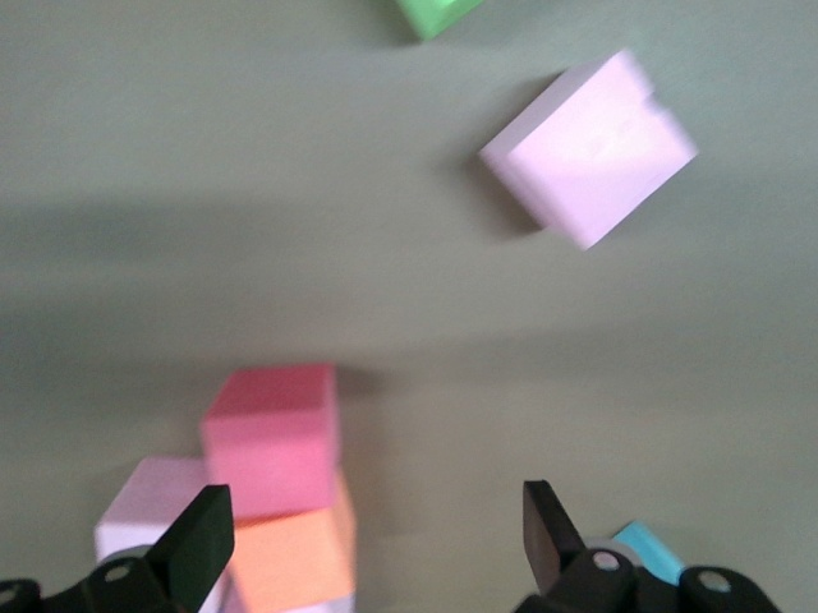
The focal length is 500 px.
Report fingertip-to-pink cube at pixel (162, 484) range. 18.9 centimeters.
Is the separation between the orange block at pixel (294, 561) and the tool tip below 6.8 centimeters? (yes/no) No.
Along the approach direction, how far must the gripper still advance to reach the pink block at pixel (271, 422)? 7.7 centimeters.
Are you pointing at the pink block at pixel (271, 422) closely enough that the miss is under 3 centimeters? (yes/no) No.
